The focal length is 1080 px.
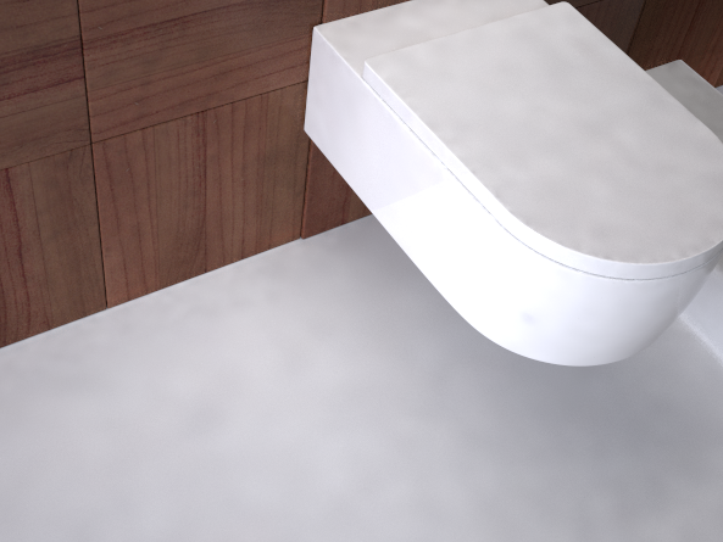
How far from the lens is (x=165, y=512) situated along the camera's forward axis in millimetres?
1361

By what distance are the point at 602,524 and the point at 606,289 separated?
0.41 m

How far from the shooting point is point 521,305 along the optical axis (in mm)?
1213

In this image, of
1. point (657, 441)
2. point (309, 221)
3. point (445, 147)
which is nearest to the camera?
point (445, 147)

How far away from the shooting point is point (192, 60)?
1.31 meters

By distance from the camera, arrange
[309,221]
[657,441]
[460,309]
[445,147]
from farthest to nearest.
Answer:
[309,221], [657,441], [460,309], [445,147]

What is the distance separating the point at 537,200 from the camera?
1.17 metres

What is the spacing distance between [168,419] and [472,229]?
1.66ft

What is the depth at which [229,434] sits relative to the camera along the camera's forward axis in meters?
1.44

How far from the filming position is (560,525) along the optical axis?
1.41 metres

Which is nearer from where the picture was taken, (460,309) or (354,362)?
(460,309)

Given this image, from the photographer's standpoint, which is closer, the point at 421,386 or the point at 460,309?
the point at 460,309

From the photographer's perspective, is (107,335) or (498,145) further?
(107,335)

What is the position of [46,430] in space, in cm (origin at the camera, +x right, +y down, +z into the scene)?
(-41, 21, 142)

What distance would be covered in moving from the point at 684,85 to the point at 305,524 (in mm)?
919

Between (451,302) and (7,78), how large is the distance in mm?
571

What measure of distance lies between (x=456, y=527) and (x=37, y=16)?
31.3 inches

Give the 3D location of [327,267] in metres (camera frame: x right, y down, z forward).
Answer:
(-0.05, -0.01, 1.66)

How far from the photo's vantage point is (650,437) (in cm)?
151

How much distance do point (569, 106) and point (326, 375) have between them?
0.51m

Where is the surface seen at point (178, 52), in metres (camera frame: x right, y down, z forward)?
(-0.22, -0.26, 1.29)

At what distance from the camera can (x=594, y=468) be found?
1.47m

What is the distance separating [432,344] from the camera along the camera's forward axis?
5.19 ft
